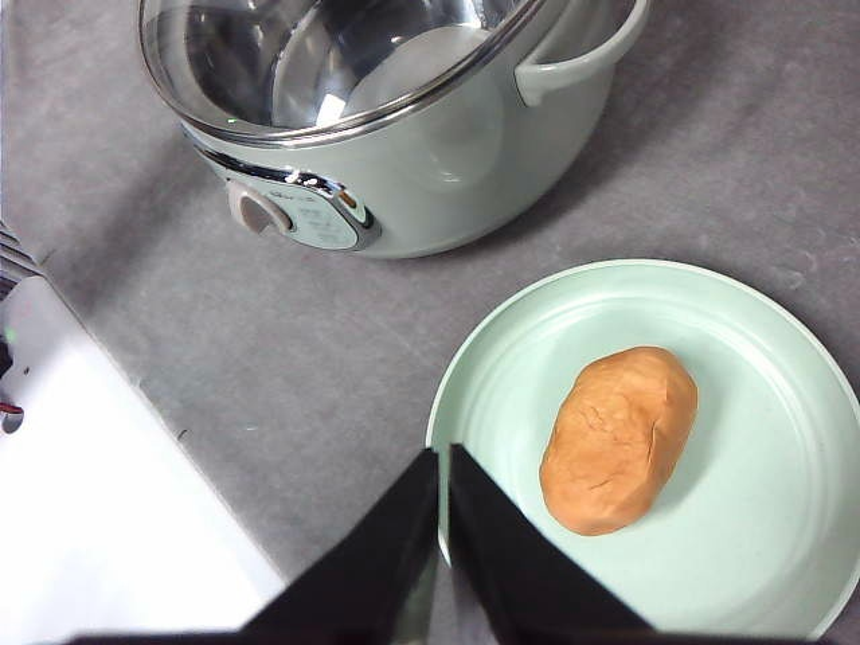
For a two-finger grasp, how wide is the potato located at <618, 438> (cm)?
Somewhere near 5.5 centimeters.
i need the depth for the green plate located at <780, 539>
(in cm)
About 27.2 centimeters.
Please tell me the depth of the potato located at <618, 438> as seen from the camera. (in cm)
Maybe 26.1 centimeters.
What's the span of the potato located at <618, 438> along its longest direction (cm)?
About 9.1 centimeters.
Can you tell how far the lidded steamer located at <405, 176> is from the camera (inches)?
The camera is 11.3 inches from the lidded steamer located at <405, 176>.
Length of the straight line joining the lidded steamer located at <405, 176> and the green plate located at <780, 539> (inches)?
Straight line: 9.3 inches.
